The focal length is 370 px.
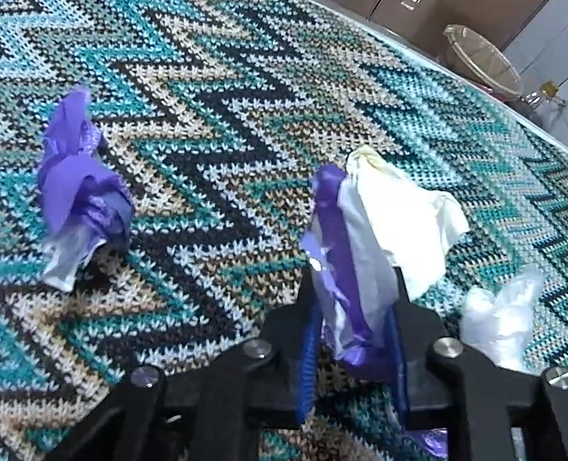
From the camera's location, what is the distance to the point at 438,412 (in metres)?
0.067

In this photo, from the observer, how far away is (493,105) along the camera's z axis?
26.9 cm

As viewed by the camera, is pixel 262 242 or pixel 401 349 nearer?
pixel 401 349

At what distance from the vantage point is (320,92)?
0.210 metres

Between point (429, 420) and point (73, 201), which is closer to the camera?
point (429, 420)

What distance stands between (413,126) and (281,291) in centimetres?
14.8

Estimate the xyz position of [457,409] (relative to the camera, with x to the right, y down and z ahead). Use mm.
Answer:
(32, 37, 62)

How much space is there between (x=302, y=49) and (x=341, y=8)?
103.8 cm

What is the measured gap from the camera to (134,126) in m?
0.162

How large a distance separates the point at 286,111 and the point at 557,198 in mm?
253

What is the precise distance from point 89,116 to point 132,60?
0.148 ft

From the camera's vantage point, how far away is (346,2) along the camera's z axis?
1.029 meters

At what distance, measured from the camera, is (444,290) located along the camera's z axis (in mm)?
180

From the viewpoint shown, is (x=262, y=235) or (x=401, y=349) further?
(x=262, y=235)

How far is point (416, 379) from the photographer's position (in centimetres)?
7.4

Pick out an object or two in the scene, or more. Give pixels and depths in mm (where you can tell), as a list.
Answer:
- purple-and-clear wrapper (344, 257)
- zigzag cloth (214, 75): 190 mm
- pale wad (407, 221): 178 mm

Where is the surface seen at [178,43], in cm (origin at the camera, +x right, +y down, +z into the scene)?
(-6.5, -10.4, 19.0)

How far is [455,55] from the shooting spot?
798 mm
